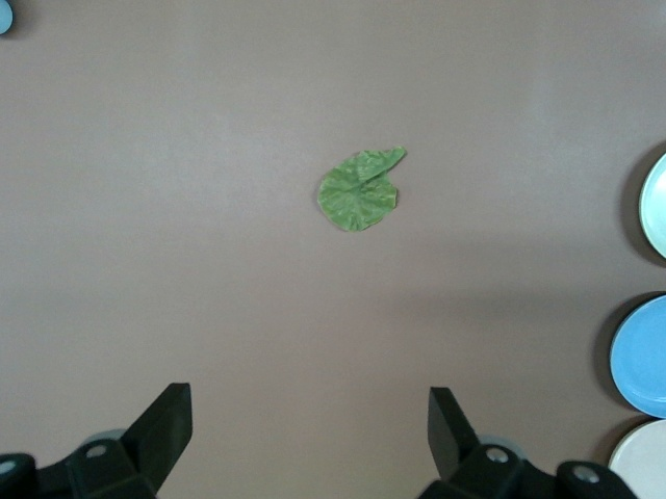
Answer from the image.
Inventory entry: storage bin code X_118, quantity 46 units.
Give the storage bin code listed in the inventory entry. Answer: X_118
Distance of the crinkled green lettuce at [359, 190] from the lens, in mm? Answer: 609 mm.
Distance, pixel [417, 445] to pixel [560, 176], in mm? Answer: 479 mm.
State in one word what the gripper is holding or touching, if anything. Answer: Nothing
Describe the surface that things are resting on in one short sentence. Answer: It is a smooth, plain greyish-beige surface.
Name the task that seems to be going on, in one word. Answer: Picking
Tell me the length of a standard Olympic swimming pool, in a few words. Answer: 50 metres
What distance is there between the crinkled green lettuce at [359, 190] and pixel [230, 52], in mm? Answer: 282 mm.
